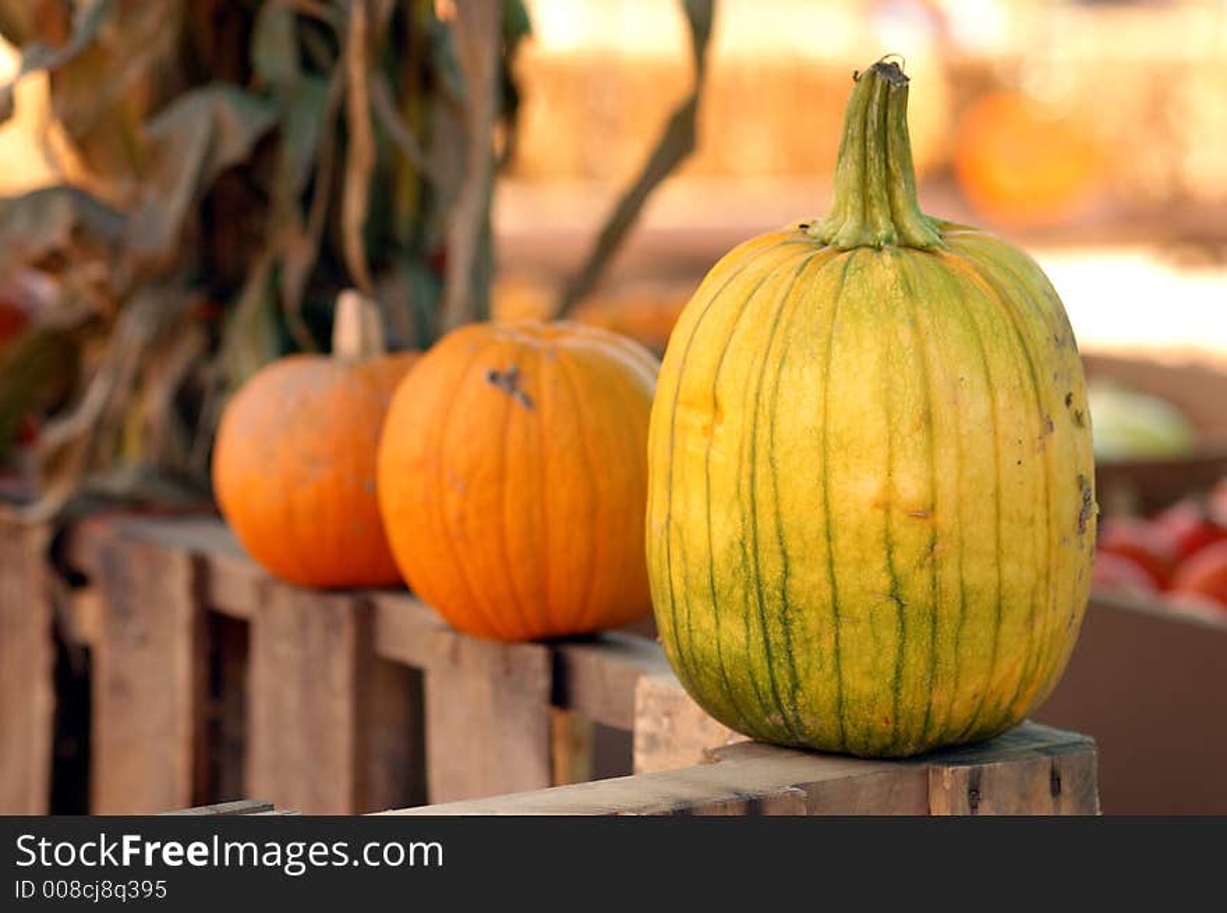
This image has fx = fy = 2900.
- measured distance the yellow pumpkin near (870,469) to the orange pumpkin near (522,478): 32 centimetres
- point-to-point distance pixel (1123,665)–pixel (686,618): 76 centimetres
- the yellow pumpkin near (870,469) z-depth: 127 centimetres
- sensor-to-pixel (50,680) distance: 207 centimetres
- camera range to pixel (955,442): 127 centimetres
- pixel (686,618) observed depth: 133 centimetres
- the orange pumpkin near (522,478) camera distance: 155 centimetres
